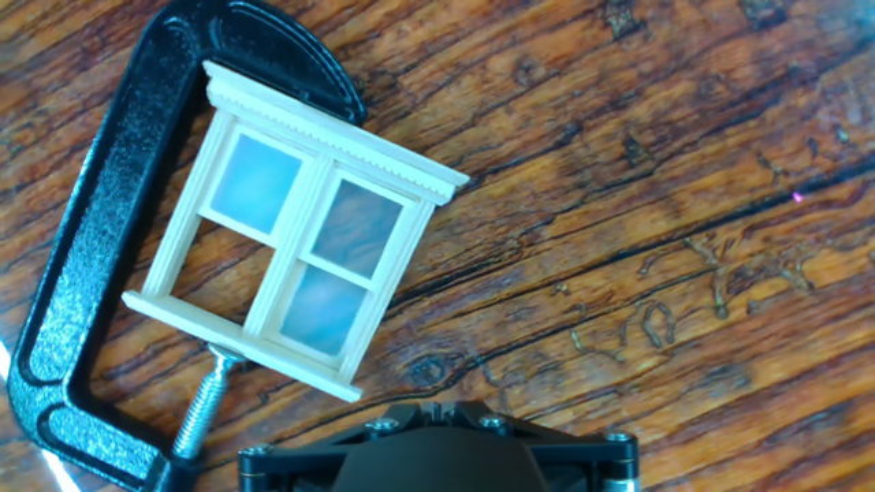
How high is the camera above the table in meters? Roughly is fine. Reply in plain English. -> The camera is at 0.37 m.
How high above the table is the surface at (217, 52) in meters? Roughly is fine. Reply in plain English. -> It's 0.02 m up.
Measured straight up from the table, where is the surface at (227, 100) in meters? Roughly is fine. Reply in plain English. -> Its height is 0.02 m.
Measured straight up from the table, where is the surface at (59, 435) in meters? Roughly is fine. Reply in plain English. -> It's 0.02 m up.
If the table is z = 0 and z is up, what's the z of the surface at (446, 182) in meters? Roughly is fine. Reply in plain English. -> Its height is 0.02 m.
